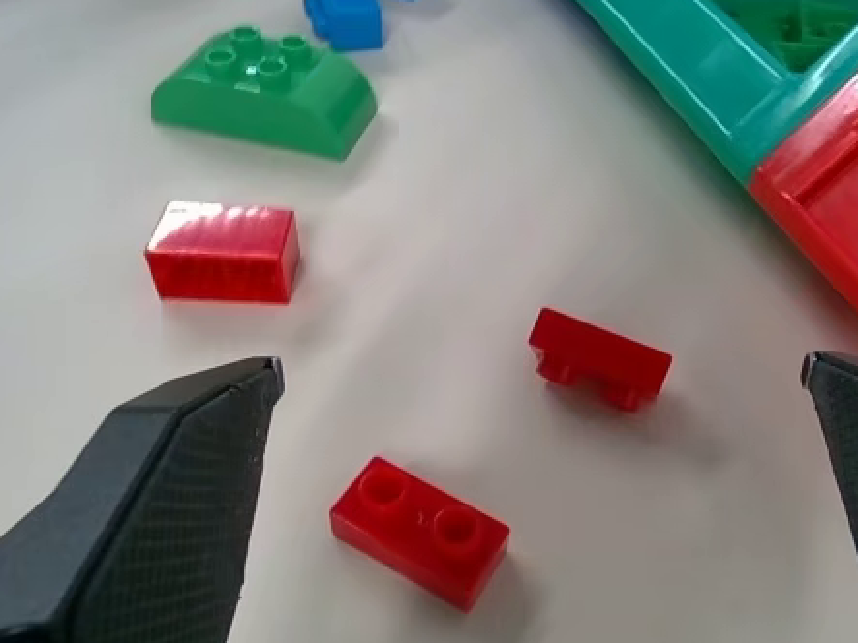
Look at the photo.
Input: Between the claim that the green block @ x=283, y=91 is further left than the small red block @ x=576, y=353 and the claim that the small red block @ x=576, y=353 is further left than the green block @ x=283, y=91, which is correct, the second claim or the first claim?
Output: the first claim
Input: Once the image is turned upside down by a half-turn rotation, is the green block @ x=283, y=91 on the right or left of the small red block @ x=576, y=353?
Output: right
Input: Which would use up less space in a suitcase: the small red block @ x=576, y=353 or the green block @ x=283, y=91?
Output: the small red block
Input: Shooting from very close at one fixed distance, which of the green block @ x=283, y=91 or the small red block @ x=576, y=353 would need fewer photos stitched together to cover all of it?
Output: the small red block
